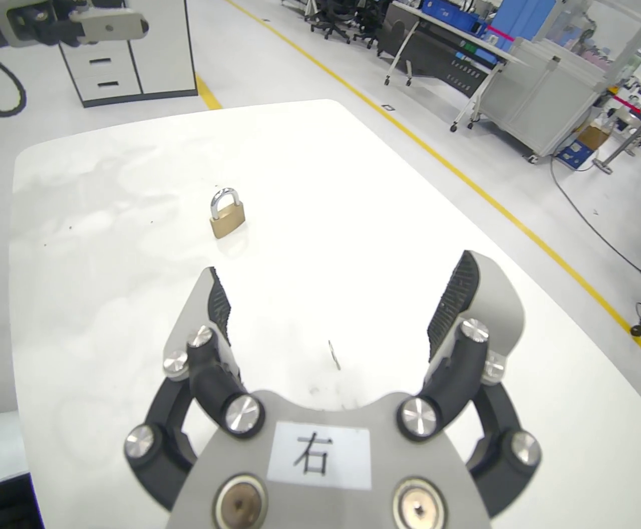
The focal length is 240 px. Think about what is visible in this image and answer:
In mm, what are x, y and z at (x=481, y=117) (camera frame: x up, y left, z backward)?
(1721, -2033, -2986)

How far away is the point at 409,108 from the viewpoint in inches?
102.16

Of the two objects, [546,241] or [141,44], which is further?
[546,241]

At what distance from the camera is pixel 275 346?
237 mm

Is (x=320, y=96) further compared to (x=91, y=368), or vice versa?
(x=320, y=96)

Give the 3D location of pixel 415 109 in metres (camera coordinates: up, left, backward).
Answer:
(1.558, -1.026, -2.596)

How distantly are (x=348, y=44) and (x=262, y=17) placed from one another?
1.47 m

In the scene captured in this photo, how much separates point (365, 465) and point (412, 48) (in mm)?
3651

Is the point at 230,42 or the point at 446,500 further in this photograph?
the point at 230,42

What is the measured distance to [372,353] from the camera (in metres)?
0.25

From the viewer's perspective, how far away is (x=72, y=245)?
0.855ft

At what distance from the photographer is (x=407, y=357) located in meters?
0.25

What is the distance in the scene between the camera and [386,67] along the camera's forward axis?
325.7cm

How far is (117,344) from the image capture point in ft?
0.70

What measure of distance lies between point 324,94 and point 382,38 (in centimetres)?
185.6

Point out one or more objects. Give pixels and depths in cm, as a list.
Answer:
- key (334, 354): 24.2 cm

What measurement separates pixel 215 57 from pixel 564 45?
11.793 ft

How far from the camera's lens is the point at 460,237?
0.38 meters
